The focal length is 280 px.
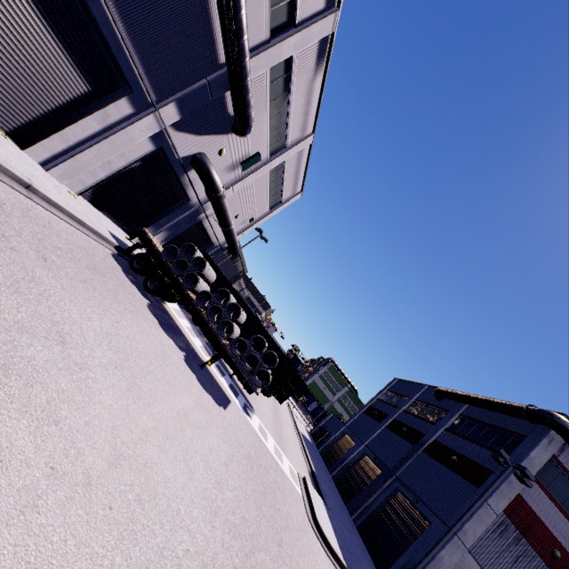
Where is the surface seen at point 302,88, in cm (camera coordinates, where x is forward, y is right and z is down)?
(1675, 107, -1154)

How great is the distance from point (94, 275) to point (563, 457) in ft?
87.9

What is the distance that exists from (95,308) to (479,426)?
89.3 ft

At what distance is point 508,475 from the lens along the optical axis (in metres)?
16.8

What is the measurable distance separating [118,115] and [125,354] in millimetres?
9556

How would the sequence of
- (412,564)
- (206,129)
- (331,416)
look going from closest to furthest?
1. (206,129)
2. (412,564)
3. (331,416)

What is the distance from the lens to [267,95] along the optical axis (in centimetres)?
1538

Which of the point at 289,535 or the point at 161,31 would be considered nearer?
the point at 289,535

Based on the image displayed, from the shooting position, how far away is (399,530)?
19.4m

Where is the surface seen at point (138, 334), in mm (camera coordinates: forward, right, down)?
(9031, -4643, 1595)

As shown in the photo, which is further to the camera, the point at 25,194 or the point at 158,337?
the point at 158,337

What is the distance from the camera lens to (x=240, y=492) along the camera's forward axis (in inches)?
315

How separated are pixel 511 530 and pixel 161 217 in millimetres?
27845

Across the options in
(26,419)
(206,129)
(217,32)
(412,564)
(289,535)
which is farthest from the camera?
(412,564)

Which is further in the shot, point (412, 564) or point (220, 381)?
point (412, 564)

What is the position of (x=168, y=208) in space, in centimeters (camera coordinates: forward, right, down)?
(1827, -745, -488)

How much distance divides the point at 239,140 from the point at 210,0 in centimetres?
705

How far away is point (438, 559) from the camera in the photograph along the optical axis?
15.6 metres

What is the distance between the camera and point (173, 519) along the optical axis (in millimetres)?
4859

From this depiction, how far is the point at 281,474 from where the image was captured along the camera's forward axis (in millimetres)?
13406

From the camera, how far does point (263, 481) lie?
10.4 m

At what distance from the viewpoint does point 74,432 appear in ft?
13.8

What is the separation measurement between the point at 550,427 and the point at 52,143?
2882cm
